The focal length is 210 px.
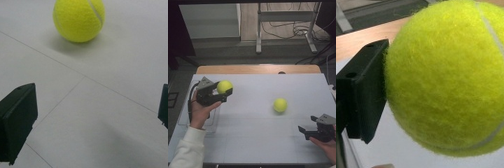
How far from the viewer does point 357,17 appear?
5.676 feet

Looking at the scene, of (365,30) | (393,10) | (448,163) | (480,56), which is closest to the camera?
(480,56)

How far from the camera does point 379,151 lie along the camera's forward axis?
0.861ft

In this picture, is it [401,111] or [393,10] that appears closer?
[401,111]

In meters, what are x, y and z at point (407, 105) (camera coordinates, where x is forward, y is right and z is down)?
(0.086, -0.005, 0.008)

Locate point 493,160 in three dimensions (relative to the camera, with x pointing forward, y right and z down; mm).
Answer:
(251, 91, 94)

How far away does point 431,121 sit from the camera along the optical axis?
3.20 inches

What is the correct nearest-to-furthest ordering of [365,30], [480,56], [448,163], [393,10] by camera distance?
[480,56]
[448,163]
[365,30]
[393,10]

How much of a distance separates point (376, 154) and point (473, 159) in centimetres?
11.6

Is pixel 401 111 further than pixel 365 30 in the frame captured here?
No

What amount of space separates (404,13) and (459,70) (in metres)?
1.857

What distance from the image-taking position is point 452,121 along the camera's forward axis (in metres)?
0.077

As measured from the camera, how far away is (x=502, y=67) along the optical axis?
71 mm

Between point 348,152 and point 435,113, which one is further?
point 348,152

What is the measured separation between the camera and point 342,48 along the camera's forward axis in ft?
1.404

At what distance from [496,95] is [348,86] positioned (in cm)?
5.3

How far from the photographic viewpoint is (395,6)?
1.888 m

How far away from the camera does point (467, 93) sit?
0.072 meters

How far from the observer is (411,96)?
0.083 meters

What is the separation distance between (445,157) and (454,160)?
11 mm

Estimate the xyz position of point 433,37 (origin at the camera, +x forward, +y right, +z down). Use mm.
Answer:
(76, 5, -17)

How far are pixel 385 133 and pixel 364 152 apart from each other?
32 millimetres
